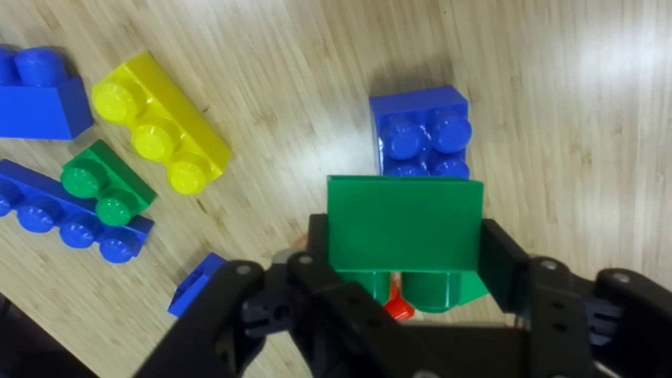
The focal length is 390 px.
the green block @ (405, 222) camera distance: 0.149 metres
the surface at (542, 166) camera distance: 0.332 metres
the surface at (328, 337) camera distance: 0.099 metres
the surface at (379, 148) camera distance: 0.272 metres
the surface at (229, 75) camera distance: 0.289 metres
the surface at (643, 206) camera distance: 0.354 metres
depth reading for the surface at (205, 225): 0.363 metres
